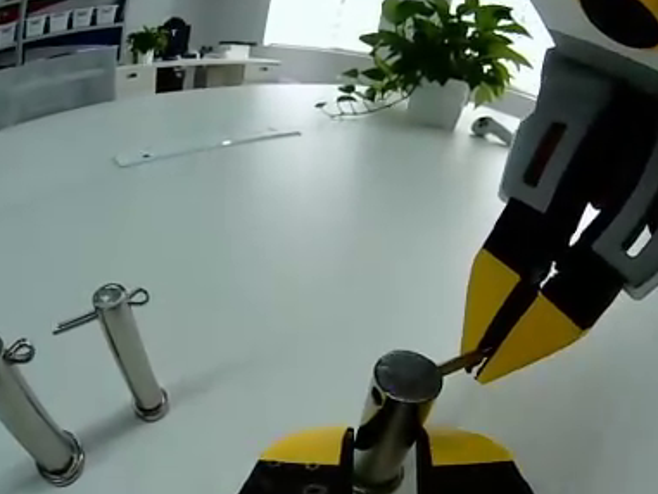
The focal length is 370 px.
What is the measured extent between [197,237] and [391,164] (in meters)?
0.306

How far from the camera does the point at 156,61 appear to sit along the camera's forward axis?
2780 millimetres

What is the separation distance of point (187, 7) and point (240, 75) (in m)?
2.448

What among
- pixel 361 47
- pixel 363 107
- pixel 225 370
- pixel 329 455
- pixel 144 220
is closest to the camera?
pixel 329 455

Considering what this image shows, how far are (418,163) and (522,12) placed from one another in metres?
2.350

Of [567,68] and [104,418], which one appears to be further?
[104,418]

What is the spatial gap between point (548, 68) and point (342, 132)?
0.538 metres

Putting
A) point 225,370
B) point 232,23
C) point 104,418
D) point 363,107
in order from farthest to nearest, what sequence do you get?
1. point 232,23
2. point 363,107
3. point 225,370
4. point 104,418

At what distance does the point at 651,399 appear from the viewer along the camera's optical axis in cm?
15.3

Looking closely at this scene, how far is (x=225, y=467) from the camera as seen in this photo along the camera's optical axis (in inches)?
4.80

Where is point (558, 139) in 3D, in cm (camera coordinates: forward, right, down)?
(10.6, 7.9, -4.0)

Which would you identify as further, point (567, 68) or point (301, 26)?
point (301, 26)

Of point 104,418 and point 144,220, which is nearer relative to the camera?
point 104,418

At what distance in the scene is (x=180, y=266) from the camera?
23.3 cm

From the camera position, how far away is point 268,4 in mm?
3618

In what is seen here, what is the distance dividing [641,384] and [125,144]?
648 millimetres

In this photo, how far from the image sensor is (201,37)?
4437mm

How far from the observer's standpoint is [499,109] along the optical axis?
85.79 inches

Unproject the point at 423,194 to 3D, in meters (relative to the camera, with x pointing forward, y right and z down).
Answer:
(0.404, 0.107, -0.061)

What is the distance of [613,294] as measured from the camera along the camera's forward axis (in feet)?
0.292

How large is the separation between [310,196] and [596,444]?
31.4 centimetres

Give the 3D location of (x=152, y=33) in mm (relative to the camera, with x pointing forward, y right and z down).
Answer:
(2517, -1595, -1850)

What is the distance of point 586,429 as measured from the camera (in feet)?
0.464
